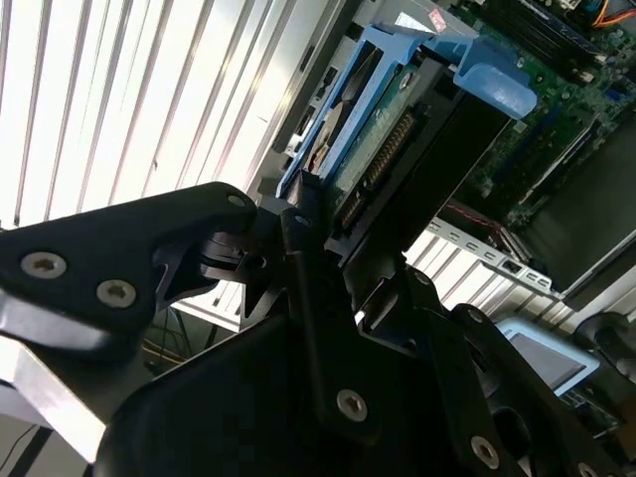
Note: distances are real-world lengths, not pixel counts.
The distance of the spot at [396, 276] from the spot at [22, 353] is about 3.9 in.
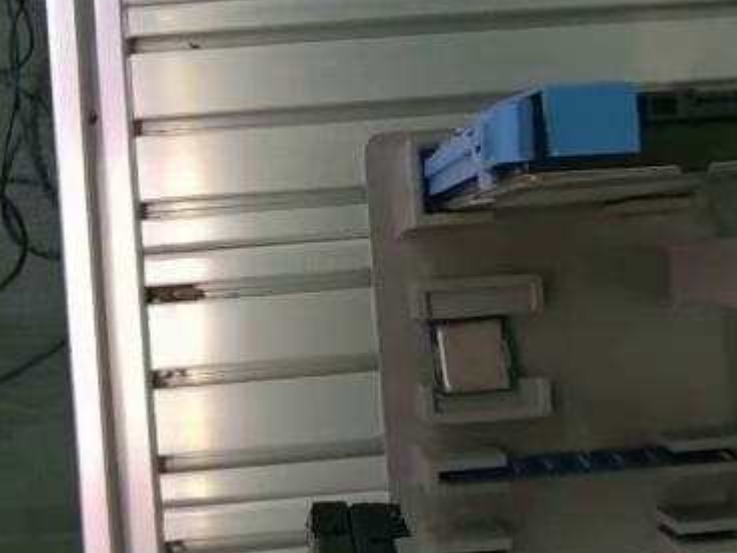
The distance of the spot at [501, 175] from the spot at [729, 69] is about 8.7 in.
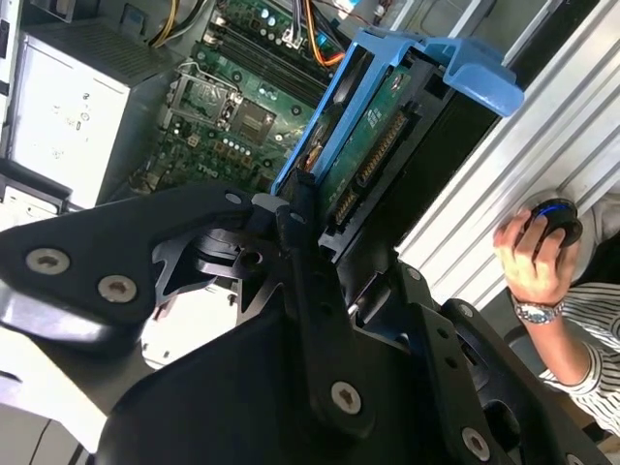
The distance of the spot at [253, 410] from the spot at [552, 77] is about 20.2 in.
